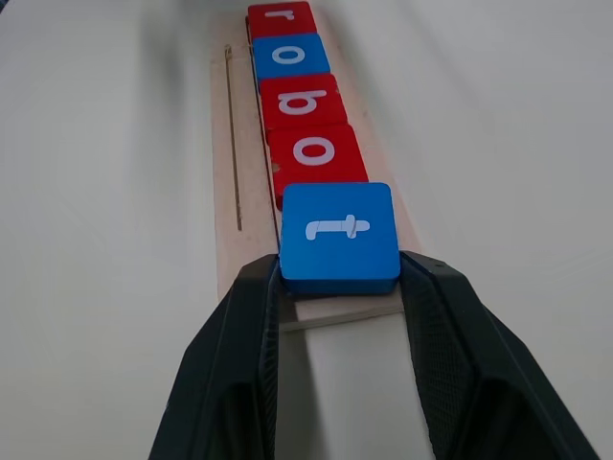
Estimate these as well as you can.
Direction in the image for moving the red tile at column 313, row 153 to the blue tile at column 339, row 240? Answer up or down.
down
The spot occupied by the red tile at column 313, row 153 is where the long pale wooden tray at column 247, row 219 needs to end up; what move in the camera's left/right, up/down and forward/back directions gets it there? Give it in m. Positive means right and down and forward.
(0.022, -0.022, 0.001)
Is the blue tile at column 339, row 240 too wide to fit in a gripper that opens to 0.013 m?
Yes.
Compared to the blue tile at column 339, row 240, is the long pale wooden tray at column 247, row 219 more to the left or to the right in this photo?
left
